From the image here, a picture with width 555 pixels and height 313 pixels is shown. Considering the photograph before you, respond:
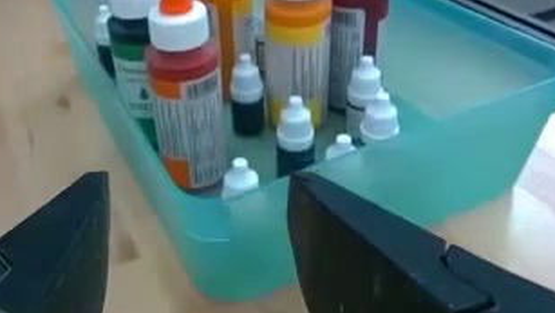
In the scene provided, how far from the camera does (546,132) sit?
1.139 feet

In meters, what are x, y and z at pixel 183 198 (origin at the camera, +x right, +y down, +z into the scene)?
(-0.034, 0.015, 0.213)

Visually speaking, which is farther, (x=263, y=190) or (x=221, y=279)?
(x=221, y=279)

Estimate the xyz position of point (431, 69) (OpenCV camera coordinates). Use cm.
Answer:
(8.4, -5.0, 35.4)

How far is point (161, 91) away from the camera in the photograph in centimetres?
27.2

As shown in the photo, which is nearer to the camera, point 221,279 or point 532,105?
point 221,279

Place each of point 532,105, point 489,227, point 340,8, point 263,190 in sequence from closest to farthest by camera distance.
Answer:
point 263,190 → point 532,105 → point 489,227 → point 340,8

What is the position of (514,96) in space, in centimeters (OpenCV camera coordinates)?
(9.2, -2.5, 25.6)

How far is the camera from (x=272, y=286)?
26.0 cm

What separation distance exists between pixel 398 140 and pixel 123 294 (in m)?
0.13

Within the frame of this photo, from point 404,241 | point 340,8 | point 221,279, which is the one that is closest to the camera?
point 404,241

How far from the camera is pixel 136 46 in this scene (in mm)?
296

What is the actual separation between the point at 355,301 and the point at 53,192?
256 millimetres

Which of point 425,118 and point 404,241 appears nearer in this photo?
point 404,241

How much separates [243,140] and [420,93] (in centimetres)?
10.8

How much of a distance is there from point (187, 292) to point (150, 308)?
1.7cm

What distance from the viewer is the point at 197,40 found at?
26.0 centimetres

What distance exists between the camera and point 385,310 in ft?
0.27

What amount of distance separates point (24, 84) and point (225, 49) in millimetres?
159

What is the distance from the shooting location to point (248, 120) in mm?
339

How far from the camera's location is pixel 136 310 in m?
0.25

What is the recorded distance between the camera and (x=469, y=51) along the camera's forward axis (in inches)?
12.74

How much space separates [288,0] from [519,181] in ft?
0.47
